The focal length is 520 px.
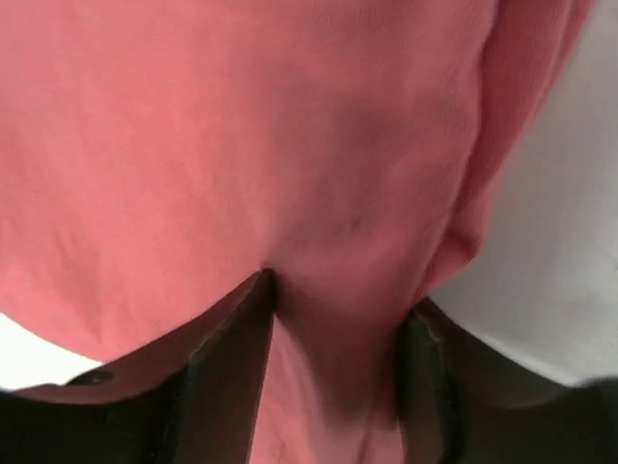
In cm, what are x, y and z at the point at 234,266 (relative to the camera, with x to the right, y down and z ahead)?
(-2.1, 1.0, 14.9)

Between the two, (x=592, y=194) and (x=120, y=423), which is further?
(x=592, y=194)

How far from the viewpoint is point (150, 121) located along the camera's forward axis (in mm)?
146

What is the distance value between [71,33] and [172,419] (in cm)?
12.4

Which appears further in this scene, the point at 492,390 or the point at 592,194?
the point at 592,194

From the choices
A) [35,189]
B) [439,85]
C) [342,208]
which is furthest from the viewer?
[35,189]

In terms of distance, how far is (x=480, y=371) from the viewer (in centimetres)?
7.9

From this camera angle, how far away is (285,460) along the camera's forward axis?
166 mm

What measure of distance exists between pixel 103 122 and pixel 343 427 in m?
0.110

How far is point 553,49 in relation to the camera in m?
0.091

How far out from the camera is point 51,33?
0.497 ft

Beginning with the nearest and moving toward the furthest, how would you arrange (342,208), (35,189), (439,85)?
(439,85), (342,208), (35,189)

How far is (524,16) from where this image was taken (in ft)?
0.297

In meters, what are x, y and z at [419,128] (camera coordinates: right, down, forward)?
(0.022, -0.021, 0.104)

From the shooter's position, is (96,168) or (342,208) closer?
(342,208)

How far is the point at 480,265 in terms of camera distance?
131 millimetres

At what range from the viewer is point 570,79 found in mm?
100

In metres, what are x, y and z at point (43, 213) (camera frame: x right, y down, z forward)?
(-0.092, -0.007, 0.188)

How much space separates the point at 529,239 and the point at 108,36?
12.1 cm

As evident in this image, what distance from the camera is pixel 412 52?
101mm

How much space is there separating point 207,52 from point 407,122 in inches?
2.10

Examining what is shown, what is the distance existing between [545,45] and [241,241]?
8.8cm

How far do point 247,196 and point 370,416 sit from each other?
65 millimetres
